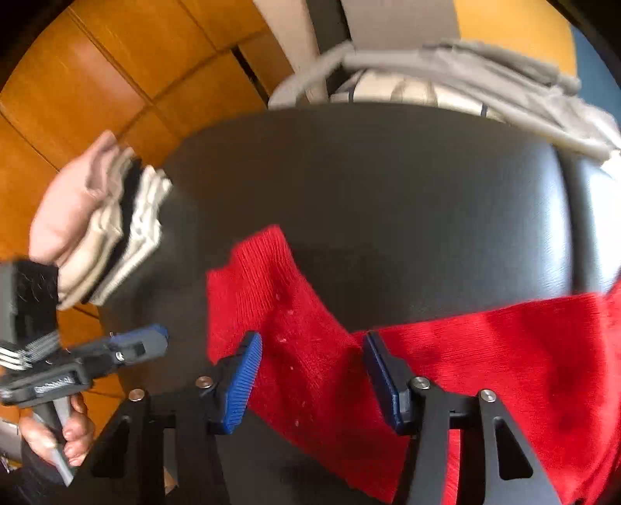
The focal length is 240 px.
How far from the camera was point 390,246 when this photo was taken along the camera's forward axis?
0.547ft

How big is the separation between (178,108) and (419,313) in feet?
3.459

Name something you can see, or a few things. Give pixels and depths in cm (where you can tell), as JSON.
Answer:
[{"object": "orange wooden wall", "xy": [98, 77]}, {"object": "black table", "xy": [387, 194], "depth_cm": 18.7}, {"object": "red knitted sweater", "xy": [504, 369], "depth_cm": 9.5}, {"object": "grey garment", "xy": [465, 77]}]

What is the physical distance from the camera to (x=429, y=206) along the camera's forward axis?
167mm

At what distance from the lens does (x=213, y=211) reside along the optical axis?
28.3 cm

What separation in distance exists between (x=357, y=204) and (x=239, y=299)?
0.124 meters

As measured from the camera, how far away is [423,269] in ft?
0.487

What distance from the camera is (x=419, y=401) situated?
0.068 m

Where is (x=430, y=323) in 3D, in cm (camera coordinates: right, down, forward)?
(7.0, 2.8, 12.4)

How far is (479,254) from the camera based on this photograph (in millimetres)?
135

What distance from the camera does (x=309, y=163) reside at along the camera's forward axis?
24.6 cm

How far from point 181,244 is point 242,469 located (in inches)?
10.65

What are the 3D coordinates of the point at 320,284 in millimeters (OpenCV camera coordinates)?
(8, 8, 175)

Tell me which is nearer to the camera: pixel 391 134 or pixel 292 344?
pixel 292 344

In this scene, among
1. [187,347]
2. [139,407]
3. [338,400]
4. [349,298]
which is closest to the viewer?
[139,407]

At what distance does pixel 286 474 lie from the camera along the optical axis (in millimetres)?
120

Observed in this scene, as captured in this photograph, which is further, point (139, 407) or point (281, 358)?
point (281, 358)

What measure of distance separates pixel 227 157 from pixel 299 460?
41.0 cm
